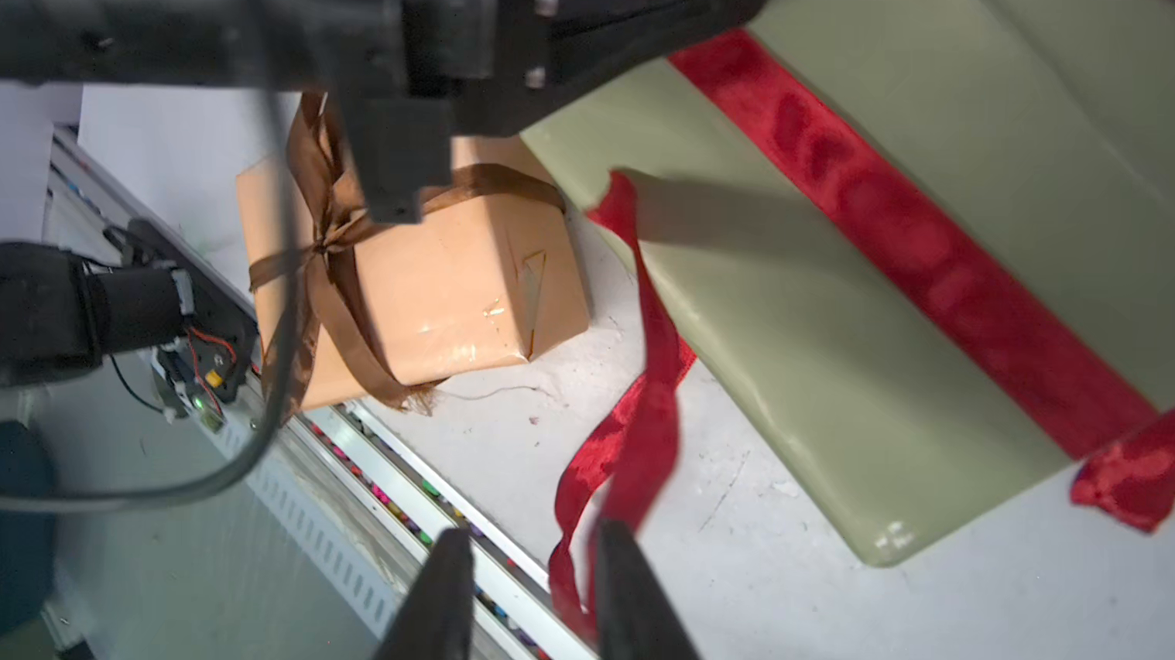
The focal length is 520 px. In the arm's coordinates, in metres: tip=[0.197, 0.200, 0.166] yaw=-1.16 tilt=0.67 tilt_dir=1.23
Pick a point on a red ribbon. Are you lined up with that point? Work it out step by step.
Red ribbon: pixel (1051, 374)
Spot straight below the gripper: (710, 374)
Gap right in the picture ~ 0.091 m
Gap up in the picture ~ 0.025 m
Picture right, in the arm's axes = (cos(yaw), sin(yaw)) = (cos(-1.16), sin(-1.16)) = (0.399, -0.917)
Picture up, in the arm's axes = (-sin(yaw), cos(yaw)) = (0.917, 0.399)
Move = gap right * picture right + gap up * picture up = 0.091 * (0.399, -0.917) + 0.025 * (0.917, 0.399) = (0.059, -0.073) m
Target = tip + move = (0.197, 0.200) + (0.059, -0.073) = (0.256, 0.127) m
Length of the move = sqrt(0.059**2 + (-0.073)**2) = 0.094 m
Lined up (within 0.02 m)? 0.094 >= 0.02, so no
